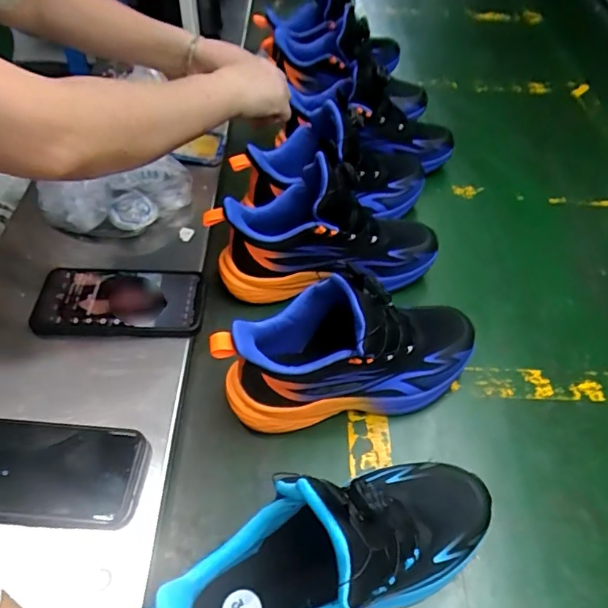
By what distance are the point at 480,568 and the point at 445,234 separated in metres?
0.382

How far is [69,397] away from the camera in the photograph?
470 mm

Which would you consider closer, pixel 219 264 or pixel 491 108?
pixel 219 264

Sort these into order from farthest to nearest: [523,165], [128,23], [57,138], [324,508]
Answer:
[523,165]
[128,23]
[57,138]
[324,508]

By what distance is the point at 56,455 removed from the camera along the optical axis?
0.423 m

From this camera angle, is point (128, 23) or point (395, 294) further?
point (128, 23)

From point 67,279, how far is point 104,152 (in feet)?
0.581

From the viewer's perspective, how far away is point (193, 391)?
0.489 metres

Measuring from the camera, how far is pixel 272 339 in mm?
462

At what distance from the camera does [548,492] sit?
0.449 m

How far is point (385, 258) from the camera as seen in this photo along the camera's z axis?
0.557 meters

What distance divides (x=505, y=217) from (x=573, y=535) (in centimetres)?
41.4

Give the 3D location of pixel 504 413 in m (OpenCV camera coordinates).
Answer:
(0.194, 0.106, 0.497)

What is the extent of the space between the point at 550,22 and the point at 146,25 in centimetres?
97.1

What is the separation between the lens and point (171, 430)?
0.452 metres

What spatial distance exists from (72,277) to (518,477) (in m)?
0.480

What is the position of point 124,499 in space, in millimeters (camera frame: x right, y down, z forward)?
(-140, 153, 400)

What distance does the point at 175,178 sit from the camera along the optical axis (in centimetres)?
62.0

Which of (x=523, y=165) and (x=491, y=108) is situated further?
(x=491, y=108)

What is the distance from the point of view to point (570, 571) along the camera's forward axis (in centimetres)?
41.1

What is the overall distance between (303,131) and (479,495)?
1.415 feet

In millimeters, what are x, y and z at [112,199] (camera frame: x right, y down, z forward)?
(-223, -121, 596)

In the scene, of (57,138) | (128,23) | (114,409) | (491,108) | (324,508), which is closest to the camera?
(324,508)
